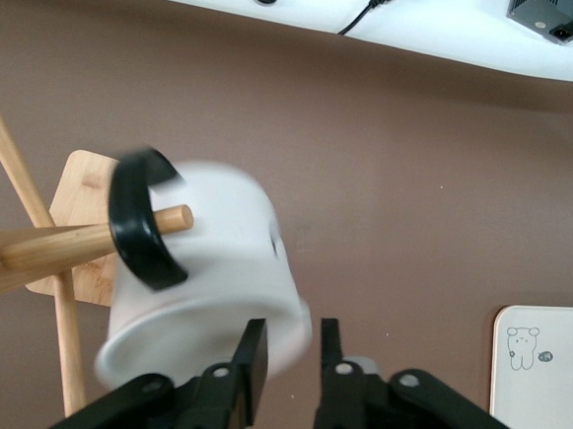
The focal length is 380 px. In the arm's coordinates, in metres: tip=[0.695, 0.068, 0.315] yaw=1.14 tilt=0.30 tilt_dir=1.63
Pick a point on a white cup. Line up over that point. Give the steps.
White cup: pixel (184, 327)
Going straight down, the gripper lands at: (289, 332)
Offset right in the image: about -0.046 m
Offset up in the image: about 0.009 m
Image right, in the arm's axes = (cos(yaw), sin(yaw)) = (cos(1.14), sin(1.14)) = (0.418, 0.909)
Image up, in the arm's axes = (-sin(yaw), cos(yaw)) = (-0.909, 0.418)
Move = offset right * image right + offset up * image up = -0.046 * (0.418, 0.909) + 0.009 * (-0.909, 0.418) = (-0.027, -0.038) m
Goal = tip + move = (0.695, 0.068) + (-0.027, -0.038) = (0.668, 0.030) m
Distance to move = sqrt((-0.027)^2 + (-0.038)^2) = 0.047 m
Lined up before the move (within 0.02 m)? 0.047 >= 0.02, so no
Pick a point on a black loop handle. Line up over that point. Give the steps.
Black loop handle: pixel (141, 247)
Going straight down, the gripper lands at: (289, 332)
Offset right in the image: about -0.057 m
Offset up in the image: about 0.044 m
Image right, in the arm's axes = (cos(yaw), sin(yaw)) = (cos(1.14), sin(1.14)) = (0.418, 0.909)
Image up, in the arm's axes = (-sin(yaw), cos(yaw)) = (-0.909, 0.418)
Move = offset right * image right + offset up * image up = -0.057 * (0.418, 0.909) + 0.044 * (-0.909, 0.418) = (-0.064, -0.033) m
Goal = tip + move = (0.695, 0.068) + (-0.064, -0.033) = (0.631, 0.035) m
Distance to move = sqrt((-0.064)^2 + (-0.033)^2) = 0.072 m
Lined up before the move (within 0.02 m)? 0.072 >= 0.02, so no
